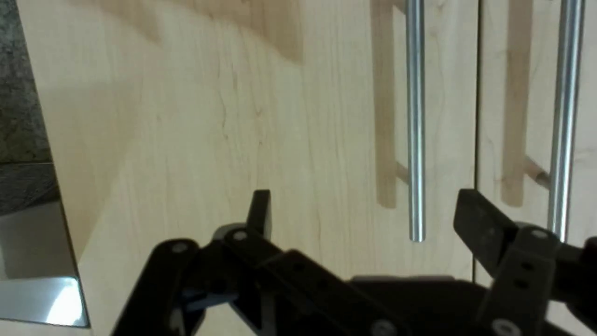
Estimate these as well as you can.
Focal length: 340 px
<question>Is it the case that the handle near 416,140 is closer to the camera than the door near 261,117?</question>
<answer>yes</answer>
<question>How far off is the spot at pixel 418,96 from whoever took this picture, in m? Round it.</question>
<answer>Maybe 0.23 m.</answer>
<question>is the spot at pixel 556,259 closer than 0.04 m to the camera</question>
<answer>no</answer>
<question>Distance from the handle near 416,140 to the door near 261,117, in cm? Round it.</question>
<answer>That's roughly 13 cm.</answer>
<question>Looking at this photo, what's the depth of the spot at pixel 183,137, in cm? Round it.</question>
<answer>Depth: 31 cm.</answer>
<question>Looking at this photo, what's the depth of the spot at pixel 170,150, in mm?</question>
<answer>The camera is 320 mm from the spot at pixel 170,150.</answer>
